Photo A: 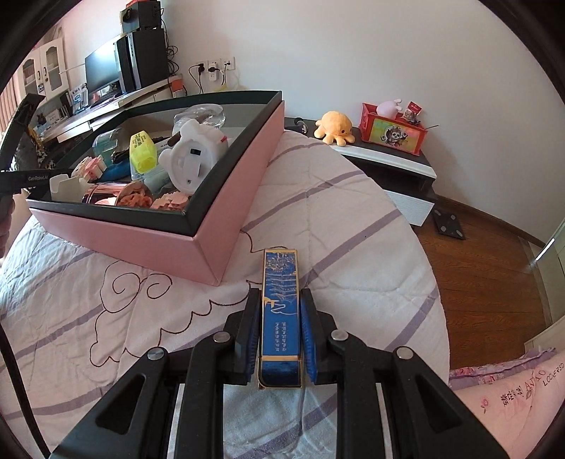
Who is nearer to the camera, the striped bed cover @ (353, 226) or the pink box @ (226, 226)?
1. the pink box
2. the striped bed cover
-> 1.
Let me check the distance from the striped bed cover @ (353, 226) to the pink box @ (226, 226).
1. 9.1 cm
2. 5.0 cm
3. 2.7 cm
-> 1.
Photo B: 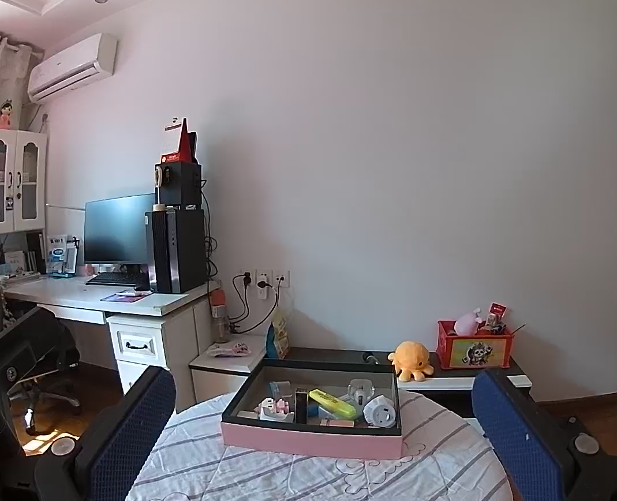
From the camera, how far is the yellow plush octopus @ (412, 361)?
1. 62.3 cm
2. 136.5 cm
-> 2.
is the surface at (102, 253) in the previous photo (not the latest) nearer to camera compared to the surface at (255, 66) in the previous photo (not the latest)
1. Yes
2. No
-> 1.
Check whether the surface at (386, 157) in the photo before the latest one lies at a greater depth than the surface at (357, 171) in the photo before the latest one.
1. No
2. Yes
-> 2.
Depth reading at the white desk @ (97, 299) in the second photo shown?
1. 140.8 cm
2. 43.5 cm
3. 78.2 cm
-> 1.
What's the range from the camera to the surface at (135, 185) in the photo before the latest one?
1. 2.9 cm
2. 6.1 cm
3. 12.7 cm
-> 3.
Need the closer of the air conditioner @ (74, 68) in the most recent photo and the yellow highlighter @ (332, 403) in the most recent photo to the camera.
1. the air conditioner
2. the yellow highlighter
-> 2.
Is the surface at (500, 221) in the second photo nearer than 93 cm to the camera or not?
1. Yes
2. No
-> 2.
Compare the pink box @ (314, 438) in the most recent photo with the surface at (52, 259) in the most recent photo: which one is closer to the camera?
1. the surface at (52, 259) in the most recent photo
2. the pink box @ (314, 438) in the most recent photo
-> 2.
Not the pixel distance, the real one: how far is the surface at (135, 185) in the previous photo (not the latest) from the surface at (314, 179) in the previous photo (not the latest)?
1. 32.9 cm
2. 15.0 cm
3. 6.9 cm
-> 2.
